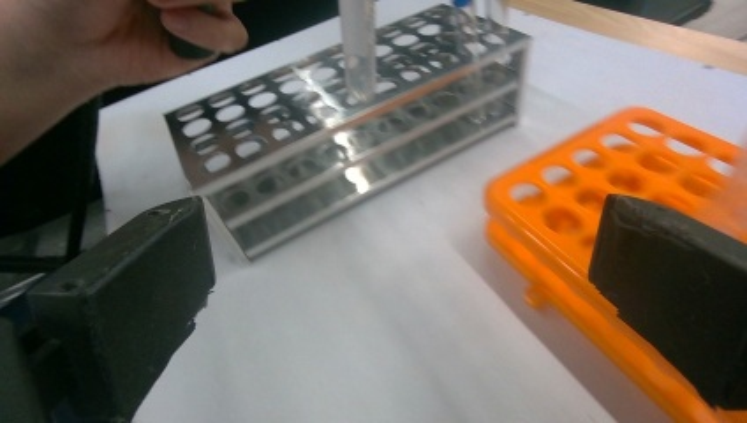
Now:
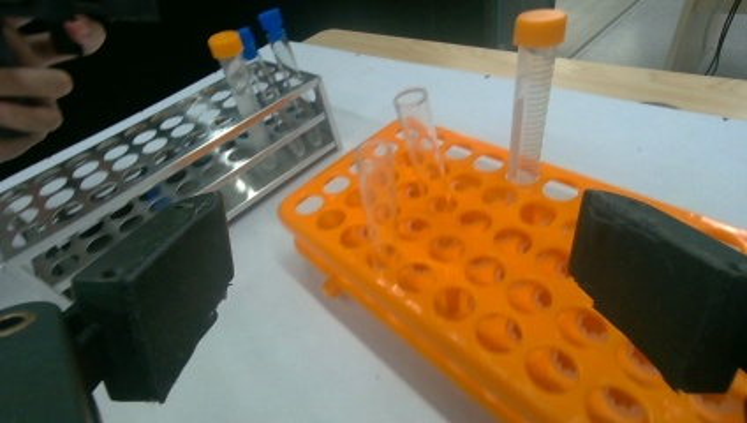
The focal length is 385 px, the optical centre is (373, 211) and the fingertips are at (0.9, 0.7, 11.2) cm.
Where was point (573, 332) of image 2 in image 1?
out of view
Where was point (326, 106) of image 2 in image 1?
[523, 74]
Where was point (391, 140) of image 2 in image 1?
[625, 132]
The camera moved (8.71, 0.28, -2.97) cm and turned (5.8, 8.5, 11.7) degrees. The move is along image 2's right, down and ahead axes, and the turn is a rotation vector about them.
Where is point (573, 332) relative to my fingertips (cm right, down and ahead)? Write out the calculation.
Match in image 1: out of view, so can't triangulate
Estimated depth ≈ 14.9 cm
Right of the camera = (x − centre x) × depth ÷ focal length = (573 − 373) × 14.9 ÷ 385 = 7.7 cm
Down from the camera = (y − centre y) × depth ÷ focal length = (332 − 211) × 14.9 ÷ 385 = 4.7 cm
From the fingertips = (right, down, depth) − fingertips = (7.7, 4.7, 14.9) − (0.9, 0.7, 11.2) = (6.8, 4.0, 3.7) cm
Would the fingertips close on that exact spot? no
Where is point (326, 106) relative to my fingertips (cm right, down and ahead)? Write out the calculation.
Match in image 1: (523, 74)
Lens distortion: small
Without the rotation = (523, 74) rotated by (-5.8, -8.5, -11.7) degrees = (433, 101)
Parallax in x = 433 − 326 = 107 px
Pixels from centre = 433 − 373 = 60 px
Depth = (focal length × move right − pixels from centre × move ahead) ÷ parallax = (385 × 8.71 − 60 × (-2.97)) ÷ 107 = (3353.35 − (-178.2)) ÷ 107 = 3531.55 ÷ 107 = 33.0 cm
Right of the camera = (x − centre x) × depth ÷ focal length = (326 − 373) × 33.0 ÷ 385 = -4.0 cm
Down from the camera = (y − centre y) × depth ÷ focal length = (106 − 211) × 33.0 ÷ 385 = -9.0 cm
From the fingertips = (right, down, depth) − fingertips = (-4.0, -9.0, 33.0) − (0.9, 0.7, 11.2) = (-4.9, -9.7, 21.8) cm
Would the fingertips close on that exact spot? no
